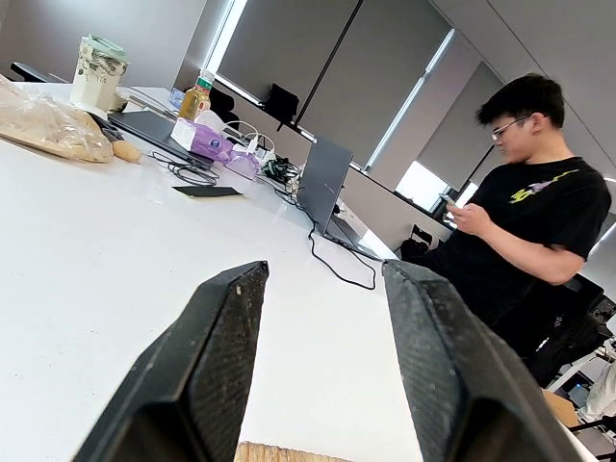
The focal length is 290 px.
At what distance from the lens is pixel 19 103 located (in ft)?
1.256

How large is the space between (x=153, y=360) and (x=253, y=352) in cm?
3.2

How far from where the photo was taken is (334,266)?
0.644m

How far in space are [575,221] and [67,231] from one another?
1158mm

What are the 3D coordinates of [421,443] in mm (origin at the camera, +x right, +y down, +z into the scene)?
(25, 46, 70)

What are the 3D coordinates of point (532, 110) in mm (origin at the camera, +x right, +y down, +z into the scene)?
(693, -451, 939)

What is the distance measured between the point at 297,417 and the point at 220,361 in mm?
230

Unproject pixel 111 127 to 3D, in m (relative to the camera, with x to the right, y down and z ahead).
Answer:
(-0.375, -0.223, 0.531)

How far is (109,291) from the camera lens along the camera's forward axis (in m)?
0.259

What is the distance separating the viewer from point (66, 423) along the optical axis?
16.4 cm

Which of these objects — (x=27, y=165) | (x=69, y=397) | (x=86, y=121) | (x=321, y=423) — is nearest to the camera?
(x=69, y=397)

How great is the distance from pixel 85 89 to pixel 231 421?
775 mm

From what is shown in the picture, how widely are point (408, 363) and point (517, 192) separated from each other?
112.6cm

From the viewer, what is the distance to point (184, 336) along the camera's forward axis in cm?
6.0

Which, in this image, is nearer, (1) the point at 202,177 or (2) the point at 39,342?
(2) the point at 39,342

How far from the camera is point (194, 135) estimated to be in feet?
2.312

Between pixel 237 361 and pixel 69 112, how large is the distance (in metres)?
0.557

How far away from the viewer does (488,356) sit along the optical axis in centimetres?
5.5

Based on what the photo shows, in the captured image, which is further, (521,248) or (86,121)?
(521,248)

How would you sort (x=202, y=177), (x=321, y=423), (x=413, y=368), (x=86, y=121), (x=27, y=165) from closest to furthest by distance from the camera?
(x=413, y=368)
(x=321, y=423)
(x=27, y=165)
(x=86, y=121)
(x=202, y=177)

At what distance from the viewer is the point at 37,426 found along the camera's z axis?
0.154m

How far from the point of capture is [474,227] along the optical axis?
3.061 feet

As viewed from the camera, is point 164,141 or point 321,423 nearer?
point 321,423
